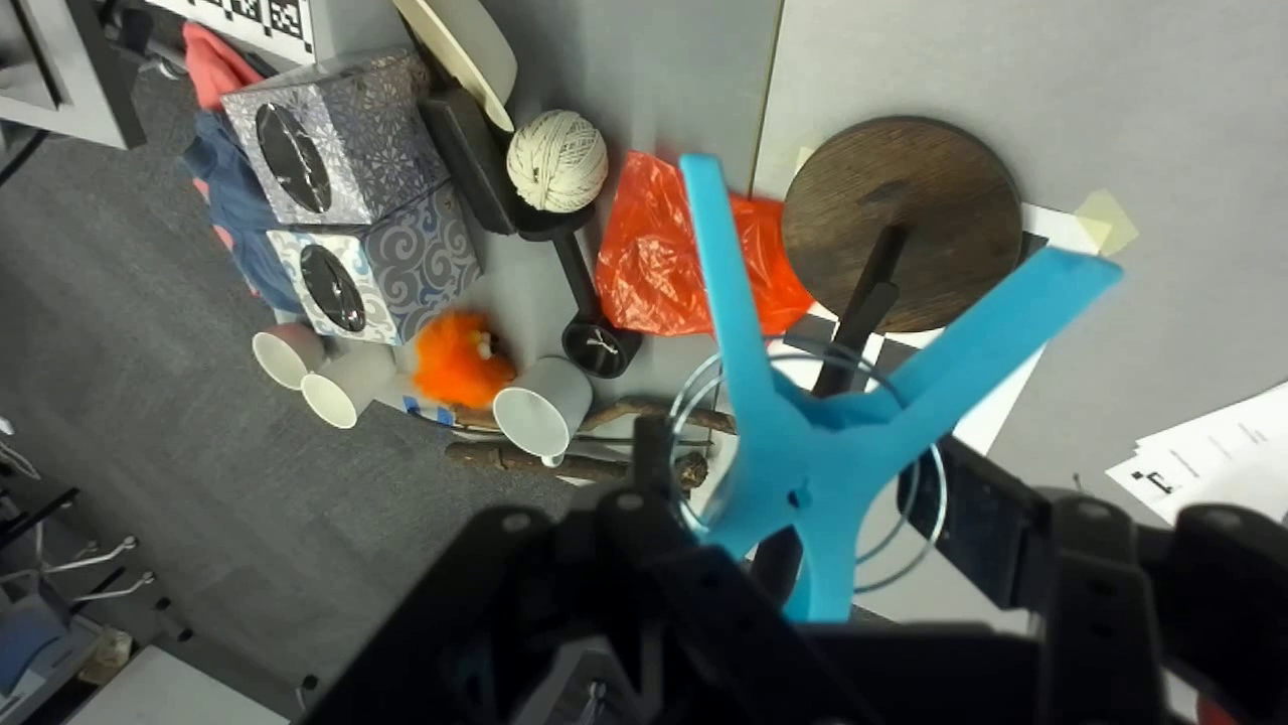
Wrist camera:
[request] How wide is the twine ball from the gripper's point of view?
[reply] Somewhere near 80 mm.
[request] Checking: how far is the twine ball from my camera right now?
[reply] It's roughly 578 mm from the lens.
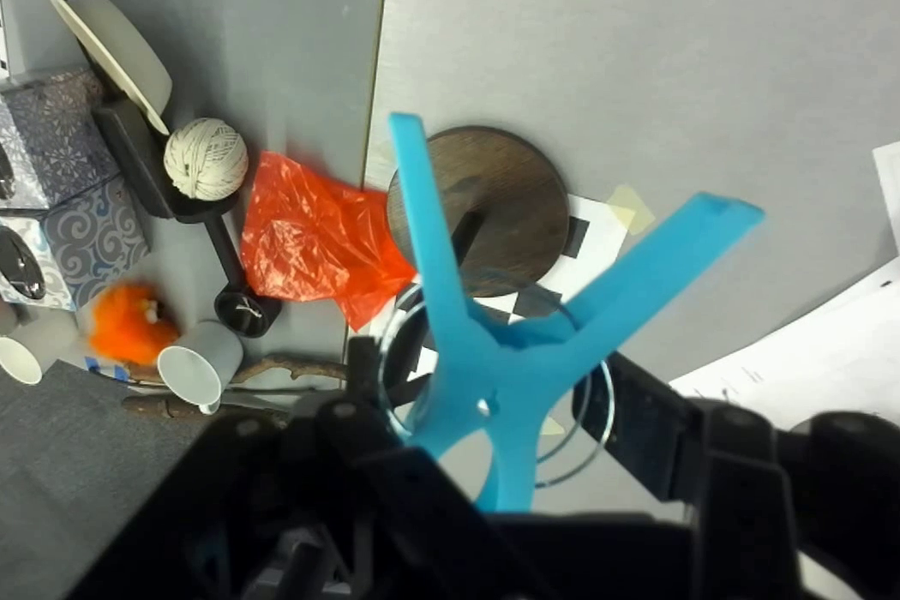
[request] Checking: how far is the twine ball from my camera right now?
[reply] It's roughly 605 mm from the lens.
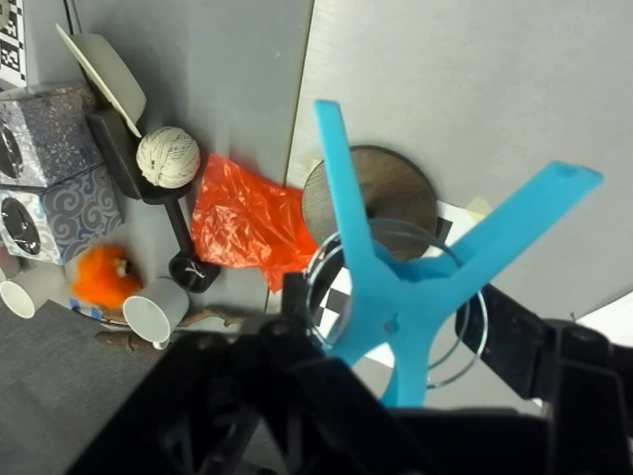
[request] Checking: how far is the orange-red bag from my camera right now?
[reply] It's roughly 670 mm from the lens.
